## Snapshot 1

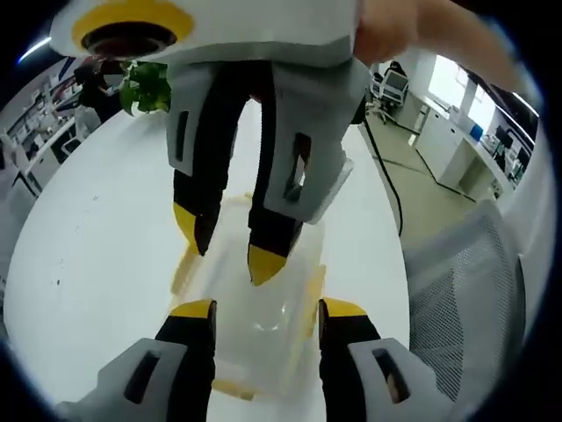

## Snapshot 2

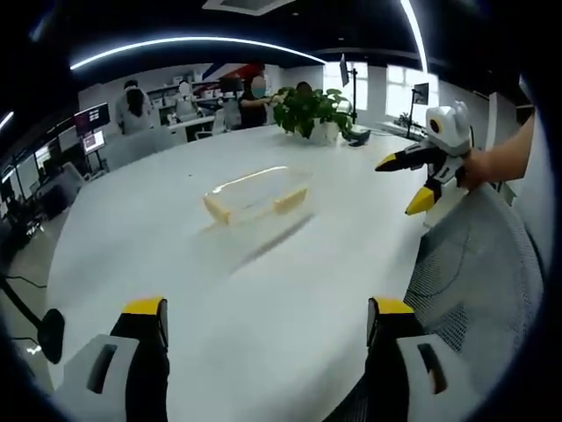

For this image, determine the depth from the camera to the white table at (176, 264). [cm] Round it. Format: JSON {"answer_cm": 25}
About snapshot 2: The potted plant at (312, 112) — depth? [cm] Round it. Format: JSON {"answer_cm": 72}
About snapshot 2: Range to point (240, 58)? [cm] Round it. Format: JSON {"answer_cm": 394}
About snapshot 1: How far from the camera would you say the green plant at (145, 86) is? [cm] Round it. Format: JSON {"answer_cm": 32}
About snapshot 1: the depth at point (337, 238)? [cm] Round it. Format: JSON {"answer_cm": 25}
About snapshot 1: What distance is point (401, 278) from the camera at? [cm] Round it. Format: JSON {"answer_cm": 21}
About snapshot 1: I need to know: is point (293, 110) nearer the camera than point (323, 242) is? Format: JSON {"answer": true}
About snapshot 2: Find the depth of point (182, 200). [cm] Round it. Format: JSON {"answer_cm": 40}
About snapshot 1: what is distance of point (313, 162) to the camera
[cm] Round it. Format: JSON {"answer_cm": 6}
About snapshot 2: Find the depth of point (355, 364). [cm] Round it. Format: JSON {"answer_cm": 13}
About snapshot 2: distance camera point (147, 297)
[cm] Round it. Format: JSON {"answer_cm": 19}
